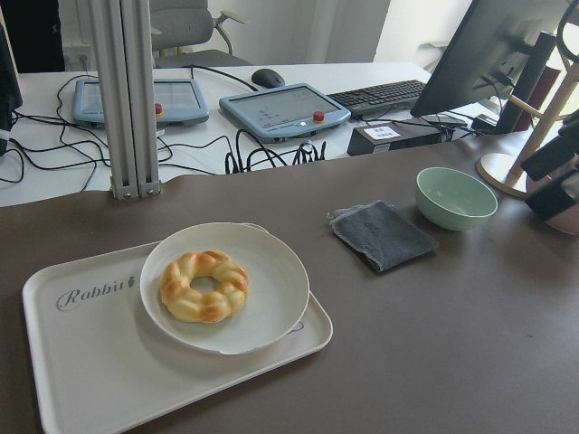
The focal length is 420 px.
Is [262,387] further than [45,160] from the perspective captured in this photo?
No

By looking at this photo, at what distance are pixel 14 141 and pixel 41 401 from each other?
527 mm

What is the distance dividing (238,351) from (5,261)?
0.25 m

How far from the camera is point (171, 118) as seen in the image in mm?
827

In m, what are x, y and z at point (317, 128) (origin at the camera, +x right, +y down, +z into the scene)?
(0.059, -0.197, 0.916)

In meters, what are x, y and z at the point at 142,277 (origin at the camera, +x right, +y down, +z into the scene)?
(-0.156, 0.061, 0.444)

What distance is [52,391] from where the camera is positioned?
1.212ft

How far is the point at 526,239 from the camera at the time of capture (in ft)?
2.17

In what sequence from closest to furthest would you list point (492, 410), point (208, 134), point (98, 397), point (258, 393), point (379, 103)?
1. point (98, 397)
2. point (258, 393)
3. point (492, 410)
4. point (208, 134)
5. point (379, 103)

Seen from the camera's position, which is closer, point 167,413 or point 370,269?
point 167,413

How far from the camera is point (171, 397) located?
0.40 metres

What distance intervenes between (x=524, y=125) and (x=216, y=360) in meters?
0.86

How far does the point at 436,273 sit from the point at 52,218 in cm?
47.8

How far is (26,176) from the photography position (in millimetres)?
664

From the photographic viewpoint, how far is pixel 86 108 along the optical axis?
800 millimetres

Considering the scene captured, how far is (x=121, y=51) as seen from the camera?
0.46 metres

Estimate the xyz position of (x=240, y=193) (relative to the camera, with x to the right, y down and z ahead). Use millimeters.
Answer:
(-66, -35, 554)

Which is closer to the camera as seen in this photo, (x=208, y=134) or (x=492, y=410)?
(x=492, y=410)

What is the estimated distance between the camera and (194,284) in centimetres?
46.3

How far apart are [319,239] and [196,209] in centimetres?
16.1

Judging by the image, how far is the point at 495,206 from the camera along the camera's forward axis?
0.62m

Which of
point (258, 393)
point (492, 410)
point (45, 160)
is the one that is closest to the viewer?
point (258, 393)

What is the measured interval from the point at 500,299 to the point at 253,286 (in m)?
0.34
